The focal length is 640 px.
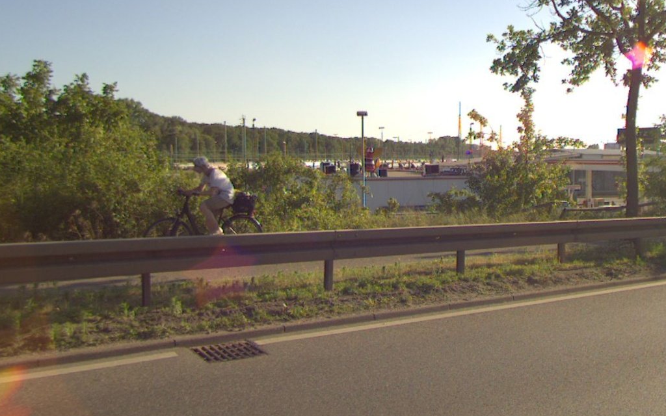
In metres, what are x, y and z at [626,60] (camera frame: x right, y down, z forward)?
(5.36, -2.59, 11.18)

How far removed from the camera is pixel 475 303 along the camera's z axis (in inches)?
281

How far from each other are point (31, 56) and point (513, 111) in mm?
11034

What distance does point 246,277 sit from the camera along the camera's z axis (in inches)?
320

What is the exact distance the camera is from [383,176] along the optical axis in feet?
130

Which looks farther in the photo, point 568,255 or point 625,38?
point 625,38

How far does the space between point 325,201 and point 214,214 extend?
16.8 ft

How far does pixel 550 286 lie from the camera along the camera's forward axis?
7960mm

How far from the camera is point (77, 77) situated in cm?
1370

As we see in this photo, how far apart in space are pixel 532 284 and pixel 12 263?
5.65 meters

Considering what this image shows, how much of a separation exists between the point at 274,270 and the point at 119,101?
6.53m

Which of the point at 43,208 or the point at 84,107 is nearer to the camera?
the point at 43,208

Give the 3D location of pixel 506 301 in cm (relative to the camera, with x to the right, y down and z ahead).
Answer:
(200, 103, 726)

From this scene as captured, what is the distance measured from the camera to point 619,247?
1056 centimetres

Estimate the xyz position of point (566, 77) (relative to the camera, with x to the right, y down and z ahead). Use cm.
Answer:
(446, -239, 1179)

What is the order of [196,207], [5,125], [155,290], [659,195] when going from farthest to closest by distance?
[659,195] → [5,125] → [196,207] → [155,290]

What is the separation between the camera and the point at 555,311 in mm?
6810

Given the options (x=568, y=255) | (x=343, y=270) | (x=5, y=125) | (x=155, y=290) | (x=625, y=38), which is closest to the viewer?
(x=155, y=290)

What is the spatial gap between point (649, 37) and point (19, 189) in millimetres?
10588

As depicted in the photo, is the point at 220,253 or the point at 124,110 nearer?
the point at 220,253

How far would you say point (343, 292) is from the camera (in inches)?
271

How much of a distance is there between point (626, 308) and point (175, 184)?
711 cm

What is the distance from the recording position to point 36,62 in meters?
13.4
